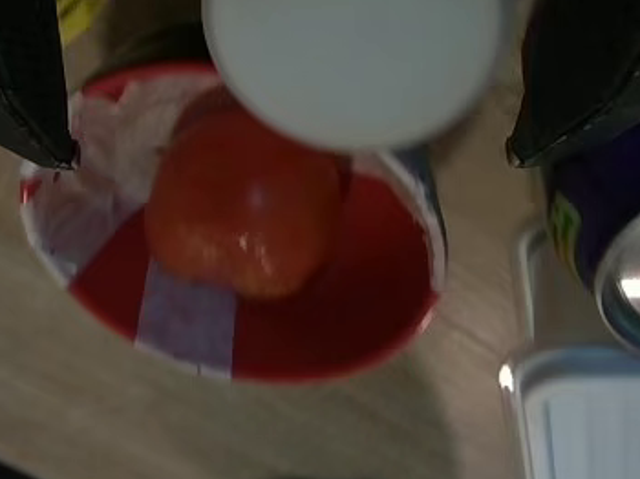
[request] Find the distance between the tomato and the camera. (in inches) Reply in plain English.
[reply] From the look of it, the tomato is 9.3 inches from the camera.
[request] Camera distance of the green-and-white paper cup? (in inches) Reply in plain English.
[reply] This image doesn't seem to have a green-and-white paper cup in it.
